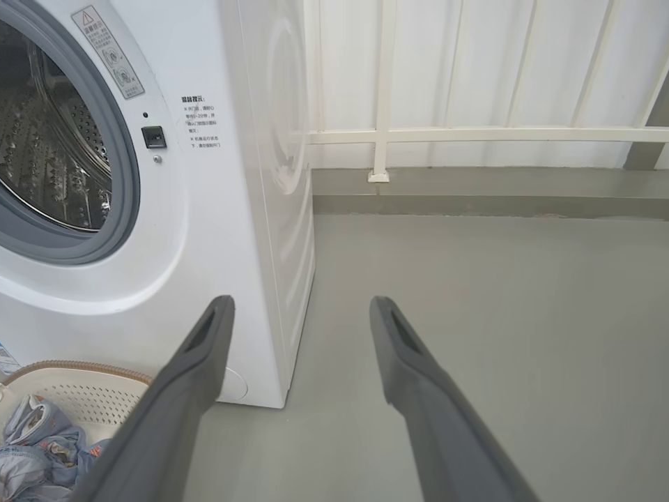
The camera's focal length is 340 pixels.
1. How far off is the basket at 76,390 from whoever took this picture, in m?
Approx. 0.505 metres
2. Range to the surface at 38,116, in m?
Approx. 0.594 metres
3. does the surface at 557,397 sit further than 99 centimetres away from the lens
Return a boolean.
False
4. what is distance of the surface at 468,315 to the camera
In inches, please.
Approx. 30.2 inches
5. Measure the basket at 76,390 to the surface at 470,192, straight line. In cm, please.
Approx. 113.4 centimetres
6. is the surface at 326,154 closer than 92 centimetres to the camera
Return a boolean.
False
